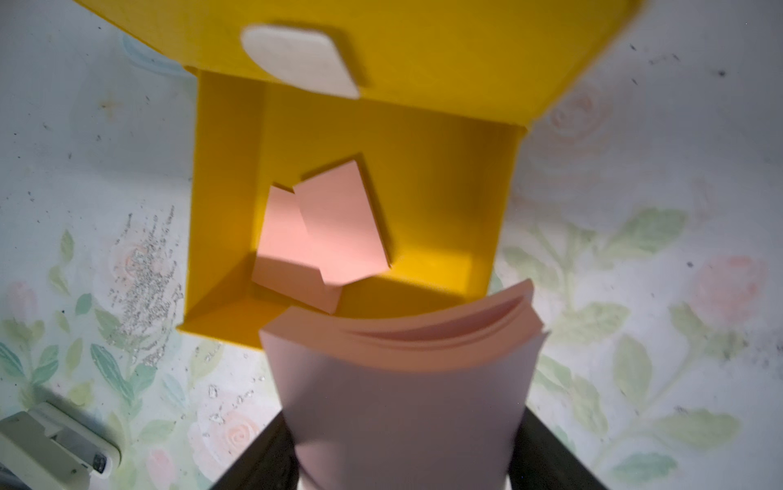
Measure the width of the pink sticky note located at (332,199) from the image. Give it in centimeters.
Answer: 5.4 cm
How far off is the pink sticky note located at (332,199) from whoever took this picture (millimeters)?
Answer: 215 mm, roughly.
